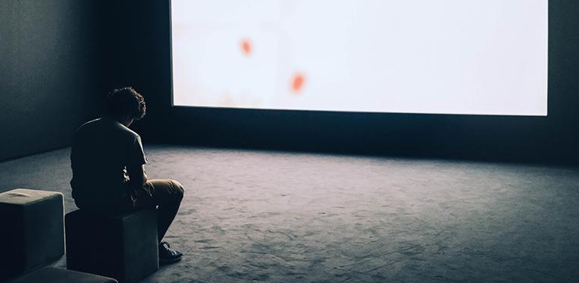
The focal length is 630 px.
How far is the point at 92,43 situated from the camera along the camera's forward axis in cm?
736

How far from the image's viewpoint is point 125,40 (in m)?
7.43

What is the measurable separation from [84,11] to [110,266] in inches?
201

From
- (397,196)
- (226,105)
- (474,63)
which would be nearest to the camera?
(397,196)

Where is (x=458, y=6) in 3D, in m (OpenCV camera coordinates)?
(1.59, -1.27, 5.94)

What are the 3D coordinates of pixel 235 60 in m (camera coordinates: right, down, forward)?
(-0.58, -0.88, 6.86)

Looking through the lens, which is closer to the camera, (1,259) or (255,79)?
(1,259)

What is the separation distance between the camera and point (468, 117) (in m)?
6.06

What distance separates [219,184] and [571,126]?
3278mm

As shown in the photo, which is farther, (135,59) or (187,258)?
(135,59)

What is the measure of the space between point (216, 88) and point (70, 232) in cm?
429

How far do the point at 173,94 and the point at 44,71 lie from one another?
1.42 m

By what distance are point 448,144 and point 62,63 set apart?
4.19 metres

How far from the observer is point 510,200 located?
4420mm

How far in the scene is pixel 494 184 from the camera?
16.2ft

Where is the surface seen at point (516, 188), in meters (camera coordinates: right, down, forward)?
(1.73, 0.35, 4.81)

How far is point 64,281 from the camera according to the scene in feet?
7.11

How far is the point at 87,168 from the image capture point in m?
2.75

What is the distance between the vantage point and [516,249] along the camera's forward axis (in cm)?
331

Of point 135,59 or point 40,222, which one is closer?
point 40,222

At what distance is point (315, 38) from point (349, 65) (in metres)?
0.47

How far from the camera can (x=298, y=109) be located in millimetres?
6705

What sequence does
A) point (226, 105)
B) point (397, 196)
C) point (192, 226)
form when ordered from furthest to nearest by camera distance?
point (226, 105)
point (397, 196)
point (192, 226)
